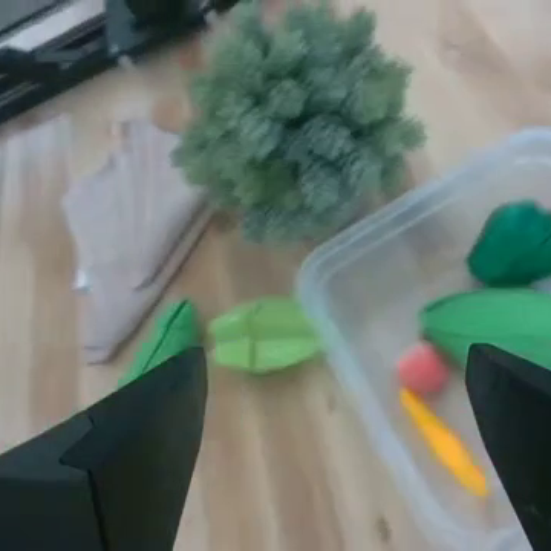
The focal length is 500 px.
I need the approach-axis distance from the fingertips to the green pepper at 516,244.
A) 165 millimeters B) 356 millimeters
A
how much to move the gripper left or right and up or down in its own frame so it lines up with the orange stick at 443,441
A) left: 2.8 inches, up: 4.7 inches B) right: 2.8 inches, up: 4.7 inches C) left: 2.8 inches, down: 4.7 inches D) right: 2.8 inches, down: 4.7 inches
D
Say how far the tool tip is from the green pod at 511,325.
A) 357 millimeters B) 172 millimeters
B
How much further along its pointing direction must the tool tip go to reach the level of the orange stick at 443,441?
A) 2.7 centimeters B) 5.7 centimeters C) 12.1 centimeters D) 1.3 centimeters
C
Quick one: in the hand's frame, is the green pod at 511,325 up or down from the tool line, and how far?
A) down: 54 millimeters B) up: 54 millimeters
A
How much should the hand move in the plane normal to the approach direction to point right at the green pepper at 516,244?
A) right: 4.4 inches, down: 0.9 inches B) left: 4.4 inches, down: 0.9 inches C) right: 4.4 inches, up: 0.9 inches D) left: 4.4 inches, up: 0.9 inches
A
